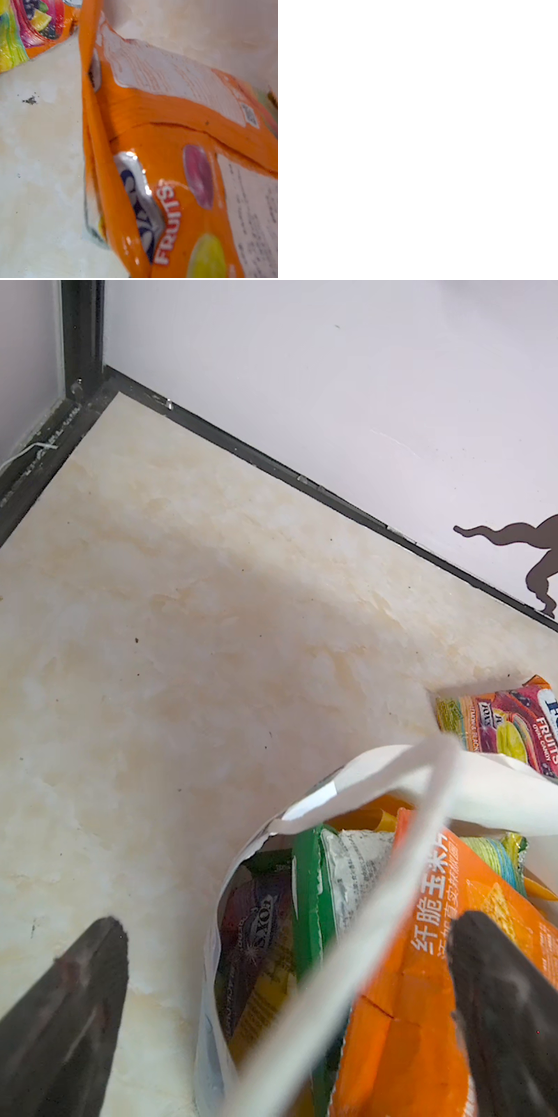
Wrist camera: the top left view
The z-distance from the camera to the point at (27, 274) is 23.5 centimeters.
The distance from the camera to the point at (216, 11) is 21.3 centimeters.
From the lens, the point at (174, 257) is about 7.4 centimeters away.
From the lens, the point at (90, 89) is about 8.1 centimeters away.
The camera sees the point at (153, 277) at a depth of 7.2 centimeters.
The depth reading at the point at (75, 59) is 24.1 centimeters.
